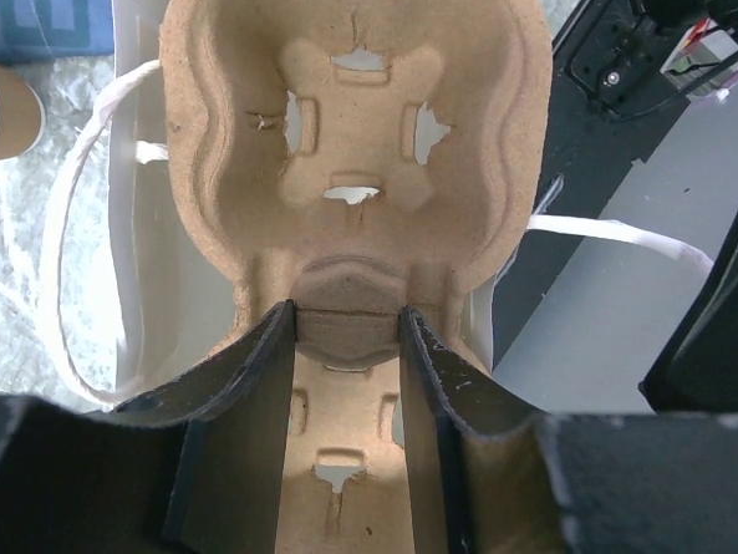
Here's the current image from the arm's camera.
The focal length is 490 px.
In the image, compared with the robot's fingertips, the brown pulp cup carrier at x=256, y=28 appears higher.
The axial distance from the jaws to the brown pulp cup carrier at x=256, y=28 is 6 centimeters.
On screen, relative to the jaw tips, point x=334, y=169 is higher.
